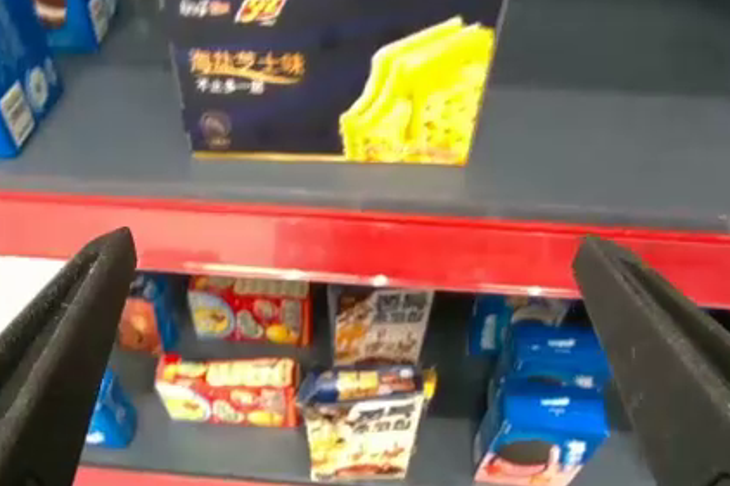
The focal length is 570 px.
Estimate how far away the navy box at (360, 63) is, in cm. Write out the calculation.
Physical size ≈ 15.5 cm
Edge pixels: (173, 59), (490, 66)
Size in the image = √((490 − 173)² + (66 − 59)²) = 317 px
Distance = focal length × physical size / size in the image = 570 × 15.5 / 317 = 27.9 cm
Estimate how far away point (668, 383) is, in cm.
9.4
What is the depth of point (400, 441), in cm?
55.2
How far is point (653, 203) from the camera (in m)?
0.300
